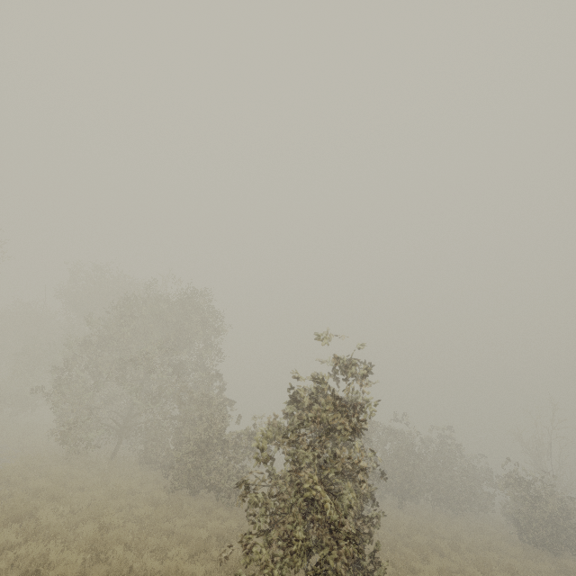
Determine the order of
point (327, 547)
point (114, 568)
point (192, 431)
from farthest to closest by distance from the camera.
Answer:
point (192, 431) > point (114, 568) > point (327, 547)

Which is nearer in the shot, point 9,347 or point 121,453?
point 121,453

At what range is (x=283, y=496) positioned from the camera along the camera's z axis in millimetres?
6117

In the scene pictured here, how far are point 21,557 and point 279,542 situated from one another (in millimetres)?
5669

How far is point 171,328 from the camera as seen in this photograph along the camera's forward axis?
20.3 metres

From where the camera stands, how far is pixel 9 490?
11242mm

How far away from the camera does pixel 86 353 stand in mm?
19125

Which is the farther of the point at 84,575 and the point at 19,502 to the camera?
the point at 19,502

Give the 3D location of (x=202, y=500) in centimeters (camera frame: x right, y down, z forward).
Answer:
(-423, 1058, 1432)

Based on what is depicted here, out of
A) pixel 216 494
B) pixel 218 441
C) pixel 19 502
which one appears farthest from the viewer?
pixel 218 441

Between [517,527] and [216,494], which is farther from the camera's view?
[517,527]

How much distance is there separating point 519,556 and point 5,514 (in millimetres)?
22275

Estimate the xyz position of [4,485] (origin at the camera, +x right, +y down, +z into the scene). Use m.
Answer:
(-11.34, 7.89, 11.50)

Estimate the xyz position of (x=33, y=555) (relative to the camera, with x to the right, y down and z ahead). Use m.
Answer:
(-5.74, 6.05, 6.50)

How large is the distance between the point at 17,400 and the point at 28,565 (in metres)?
26.5

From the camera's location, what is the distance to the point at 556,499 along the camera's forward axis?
1934cm

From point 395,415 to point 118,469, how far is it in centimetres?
2093

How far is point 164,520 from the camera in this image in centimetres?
1023

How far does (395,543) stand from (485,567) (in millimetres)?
3719

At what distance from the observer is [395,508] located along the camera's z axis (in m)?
22.2

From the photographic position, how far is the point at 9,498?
10.5 metres

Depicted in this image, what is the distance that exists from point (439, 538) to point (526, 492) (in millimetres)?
8631

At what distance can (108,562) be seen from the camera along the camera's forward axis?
7.18m
